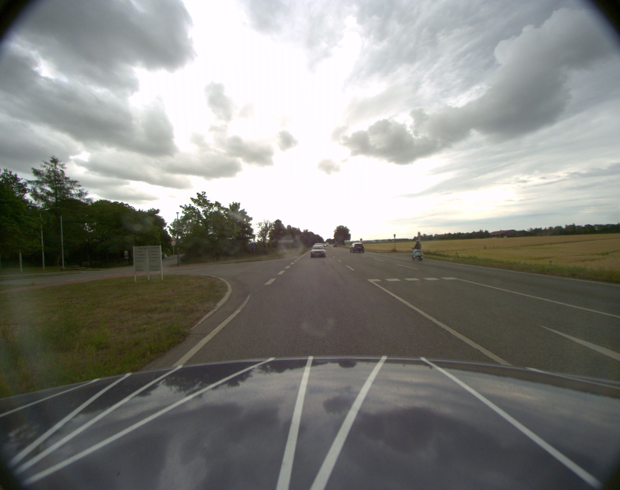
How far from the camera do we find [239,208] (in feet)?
132

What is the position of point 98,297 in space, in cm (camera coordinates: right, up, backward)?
(-737, -173, -756)

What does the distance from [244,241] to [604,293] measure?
39.8 m

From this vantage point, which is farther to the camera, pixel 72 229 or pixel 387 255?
pixel 72 229

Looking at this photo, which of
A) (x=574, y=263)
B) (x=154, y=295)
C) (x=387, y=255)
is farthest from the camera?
(x=387, y=255)

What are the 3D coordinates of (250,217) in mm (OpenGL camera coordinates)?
(-11338, 5637, -40737)

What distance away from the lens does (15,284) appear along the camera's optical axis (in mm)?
15208

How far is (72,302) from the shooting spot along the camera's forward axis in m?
6.91

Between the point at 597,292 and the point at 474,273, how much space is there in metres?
4.39

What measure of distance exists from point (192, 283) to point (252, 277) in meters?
2.89

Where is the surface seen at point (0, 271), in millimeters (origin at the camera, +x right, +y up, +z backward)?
(-35280, -2746, -24742)

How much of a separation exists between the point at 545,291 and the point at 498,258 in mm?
15161

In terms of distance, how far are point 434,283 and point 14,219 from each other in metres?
33.8

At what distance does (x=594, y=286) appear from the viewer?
24.4 feet

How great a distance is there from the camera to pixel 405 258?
73.1ft

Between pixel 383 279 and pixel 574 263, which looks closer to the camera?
pixel 383 279

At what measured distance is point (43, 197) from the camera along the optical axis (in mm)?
30231

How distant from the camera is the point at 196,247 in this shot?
32457 millimetres

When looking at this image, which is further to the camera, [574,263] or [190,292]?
[574,263]

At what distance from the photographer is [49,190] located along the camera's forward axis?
29.5m

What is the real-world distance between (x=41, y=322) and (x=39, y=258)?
43.4 metres

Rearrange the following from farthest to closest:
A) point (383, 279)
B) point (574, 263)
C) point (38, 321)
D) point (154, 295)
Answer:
point (574, 263)
point (383, 279)
point (154, 295)
point (38, 321)

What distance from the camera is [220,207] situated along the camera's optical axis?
32185mm
